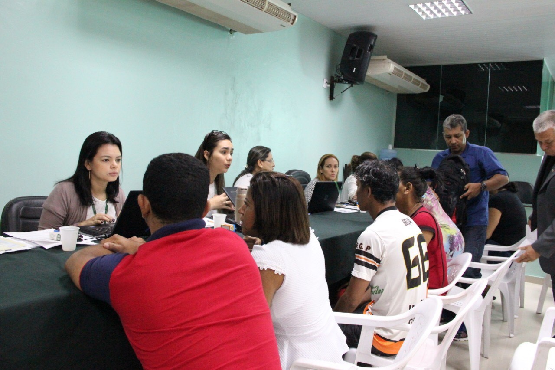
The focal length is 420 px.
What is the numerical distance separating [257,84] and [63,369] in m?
3.72

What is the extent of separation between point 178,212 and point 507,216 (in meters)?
3.42

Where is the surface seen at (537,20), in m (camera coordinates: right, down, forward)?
(2.84, -1.80, 4.60)

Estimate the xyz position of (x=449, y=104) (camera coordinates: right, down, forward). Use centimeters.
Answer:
(271, -126, 661)

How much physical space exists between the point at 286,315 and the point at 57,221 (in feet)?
4.64

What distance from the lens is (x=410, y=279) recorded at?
5.61ft

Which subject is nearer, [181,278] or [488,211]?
[181,278]

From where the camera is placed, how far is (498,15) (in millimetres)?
4504

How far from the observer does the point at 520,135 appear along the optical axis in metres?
6.04

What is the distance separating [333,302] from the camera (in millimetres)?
2521

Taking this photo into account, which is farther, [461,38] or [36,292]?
[461,38]

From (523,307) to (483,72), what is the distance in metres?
3.89

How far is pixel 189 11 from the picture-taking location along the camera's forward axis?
3459mm

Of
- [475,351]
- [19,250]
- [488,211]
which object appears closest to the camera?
[19,250]

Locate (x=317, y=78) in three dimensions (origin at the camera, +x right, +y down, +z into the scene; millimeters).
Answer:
(507, -1349, 5312)

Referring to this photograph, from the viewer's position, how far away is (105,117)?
3082mm

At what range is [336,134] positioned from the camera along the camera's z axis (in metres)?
5.88

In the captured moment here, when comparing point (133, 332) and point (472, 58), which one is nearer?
point (133, 332)

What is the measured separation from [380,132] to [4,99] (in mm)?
5647

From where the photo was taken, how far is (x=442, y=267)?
212 cm

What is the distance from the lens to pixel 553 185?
7.93 ft

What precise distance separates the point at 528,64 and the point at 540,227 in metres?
4.54

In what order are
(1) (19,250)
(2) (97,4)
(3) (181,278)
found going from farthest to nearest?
(2) (97,4), (1) (19,250), (3) (181,278)
